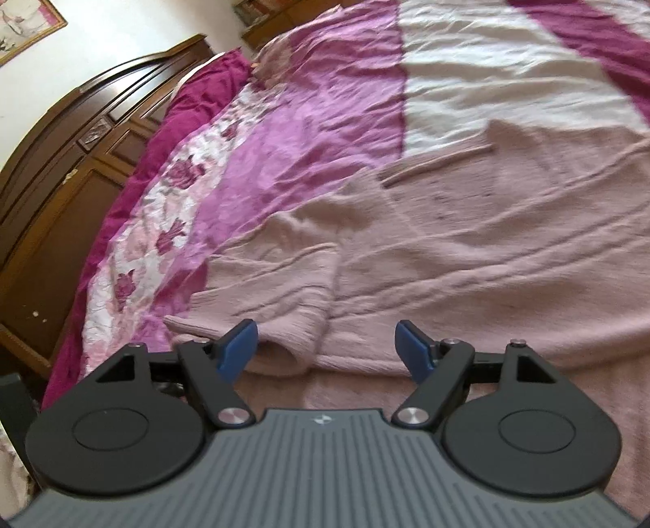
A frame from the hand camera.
Is point (130, 74) in front of point (564, 172), as seen from the camera? True or false? False
Looking at this photo, what's the depth of point (406, 326)? No need to be exact. 5 inches
Find the depth of point (305, 405). No need to be exact. 8 inches
Can you tell how far point (476, 209) is from the camera? No need to be exact. 9 inches
If you measured straight from point (388, 300) to point (305, 405) with a ruler, what would you get? No need to be exact. 4 inches
From where this photo was taken, how far away is point (388, 300)? No need to be exact. 9 inches
